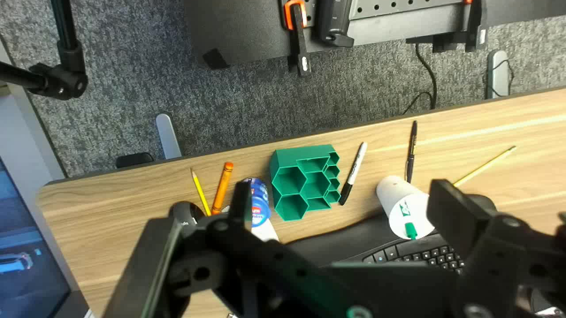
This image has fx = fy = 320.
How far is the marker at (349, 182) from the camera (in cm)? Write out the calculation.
Actual span ≈ 13.6 cm
Edges: (340, 204), (366, 142)
Span in pixels = √((366 - 340)² + (204 - 142)²) = 67 px
Distance from the camera = focal length × actual span / span in pixels = 320 × 13.6 / 67 = 65.0 cm
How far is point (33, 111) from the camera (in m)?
1.253
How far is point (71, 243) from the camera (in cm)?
65.6
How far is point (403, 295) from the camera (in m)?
0.083
